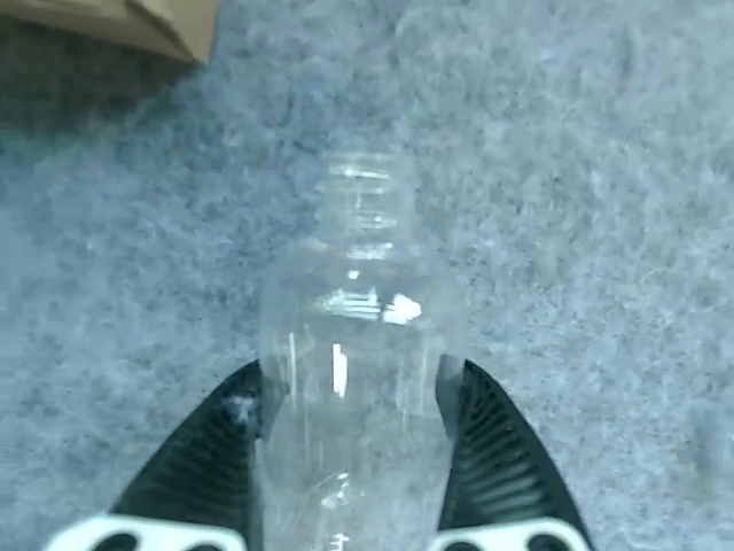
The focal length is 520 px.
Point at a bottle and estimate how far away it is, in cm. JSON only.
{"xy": [362, 318], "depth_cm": 12.7}
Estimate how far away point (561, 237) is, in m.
0.14
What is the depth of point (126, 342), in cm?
13.2
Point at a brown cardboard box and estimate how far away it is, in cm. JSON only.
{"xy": [169, 28], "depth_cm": 9.0}
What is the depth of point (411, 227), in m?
0.13
